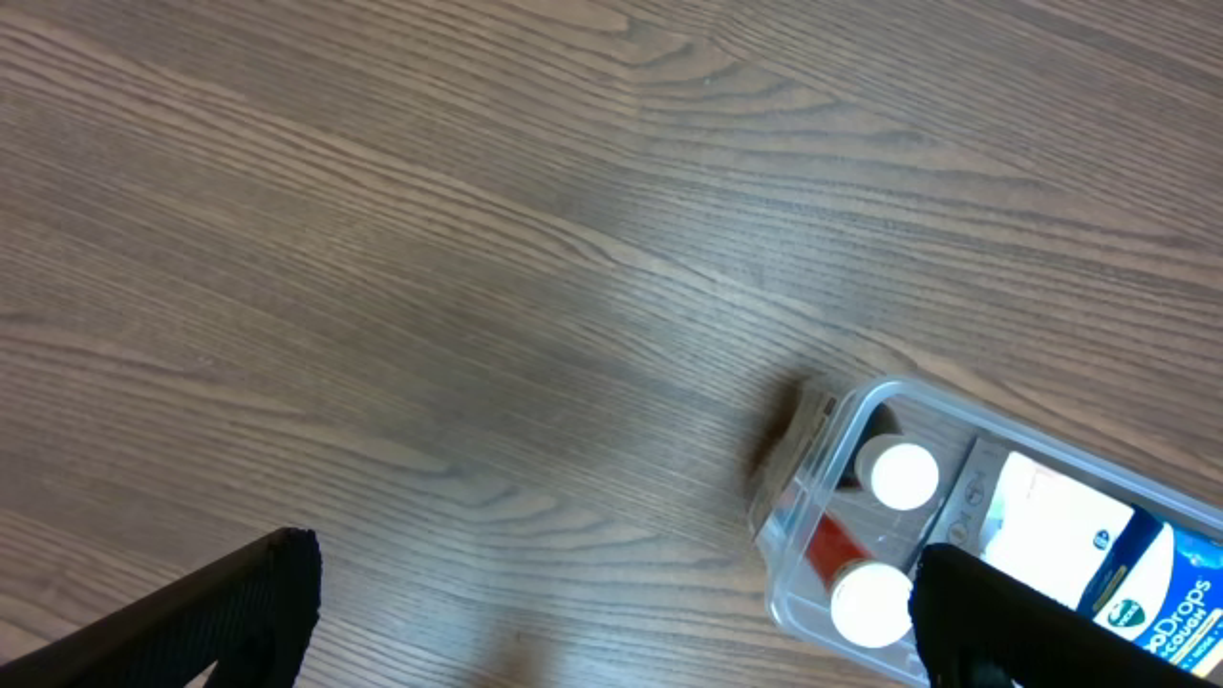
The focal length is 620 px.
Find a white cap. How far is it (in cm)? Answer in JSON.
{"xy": [872, 589], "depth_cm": 24.4}
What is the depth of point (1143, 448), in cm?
38.8
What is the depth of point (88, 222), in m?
0.358
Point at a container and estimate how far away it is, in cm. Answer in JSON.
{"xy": [948, 423], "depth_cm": 38.3}
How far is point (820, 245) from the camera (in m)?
0.370
